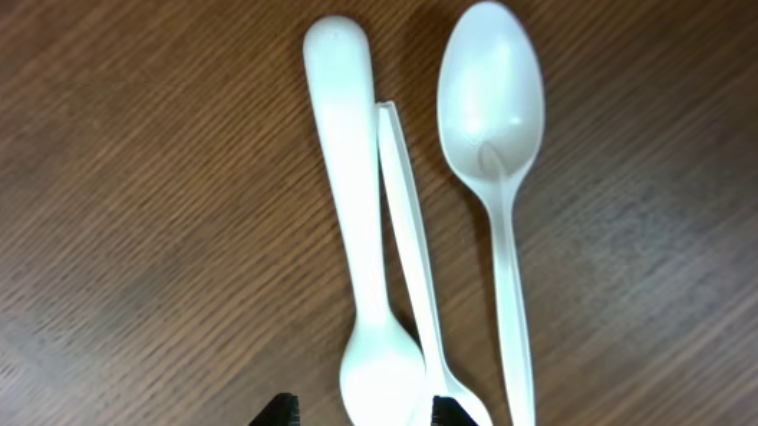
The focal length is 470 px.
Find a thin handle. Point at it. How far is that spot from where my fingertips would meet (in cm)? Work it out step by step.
Where the fingertips would meet: pixel (363, 417), depth ≈ 9.5 cm
Thin handle: pixel (335, 49), depth ≈ 15.5 cm
Forward = object depth − fingertip depth = 15.5 − 9.5 = 6.0 cm
Right of the fingertips ≈ -1.0 cm
Down from the fingertips ≈ -10.1 cm
Total distance = √(forward² + right² + down²) = √(6.0² + (-1.0)² + (-10.1)²) = 11.8 cm
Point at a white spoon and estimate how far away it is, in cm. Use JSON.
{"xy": [444, 385], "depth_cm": 18.2}
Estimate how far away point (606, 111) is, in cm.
17.4
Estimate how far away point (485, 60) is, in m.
0.153
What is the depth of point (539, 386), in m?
0.192
